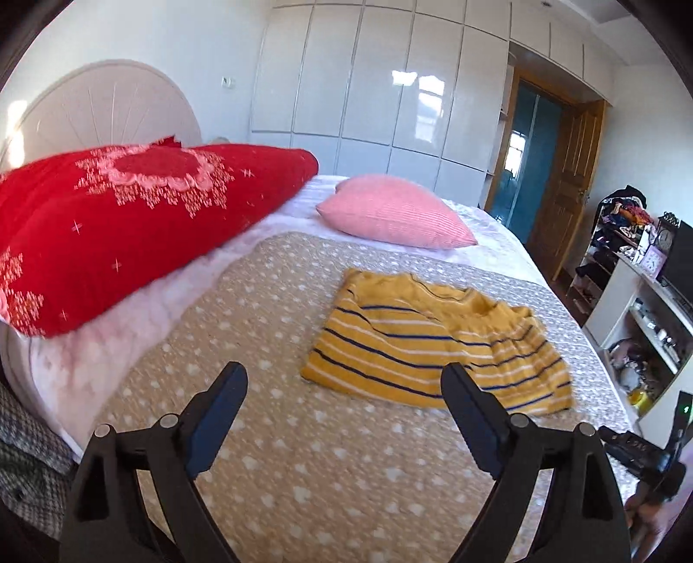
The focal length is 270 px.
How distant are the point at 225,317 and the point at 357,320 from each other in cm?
20.2

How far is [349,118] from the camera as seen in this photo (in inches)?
73.16

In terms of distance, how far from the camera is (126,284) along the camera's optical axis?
332 millimetres

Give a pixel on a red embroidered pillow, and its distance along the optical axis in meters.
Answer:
(130, 229), 0.311 meters

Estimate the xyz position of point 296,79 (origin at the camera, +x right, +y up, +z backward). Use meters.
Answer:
(-0.399, 1.761, -1.687)

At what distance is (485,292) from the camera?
1.899ft

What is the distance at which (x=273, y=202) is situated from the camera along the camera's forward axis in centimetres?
72.4

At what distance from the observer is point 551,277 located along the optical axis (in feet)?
7.254

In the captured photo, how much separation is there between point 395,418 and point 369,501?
110 millimetres

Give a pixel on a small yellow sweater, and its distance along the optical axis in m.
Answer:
(438, 342), 0.357 m

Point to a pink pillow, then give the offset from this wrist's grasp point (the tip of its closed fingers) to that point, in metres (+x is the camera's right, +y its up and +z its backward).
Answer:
(394, 212), offset (0.126, 0.226, -0.501)

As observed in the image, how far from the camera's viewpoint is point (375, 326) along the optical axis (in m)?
0.388

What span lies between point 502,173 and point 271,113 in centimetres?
263.3

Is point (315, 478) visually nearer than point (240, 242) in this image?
Yes

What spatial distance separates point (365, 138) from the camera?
1.938 m

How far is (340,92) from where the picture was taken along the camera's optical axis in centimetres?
173.6

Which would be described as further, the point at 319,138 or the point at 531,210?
the point at 531,210

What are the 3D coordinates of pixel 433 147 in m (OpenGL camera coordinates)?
(0.748, 1.178, -1.900)

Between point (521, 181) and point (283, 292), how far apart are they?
3506 mm

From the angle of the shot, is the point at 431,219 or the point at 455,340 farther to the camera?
the point at 431,219
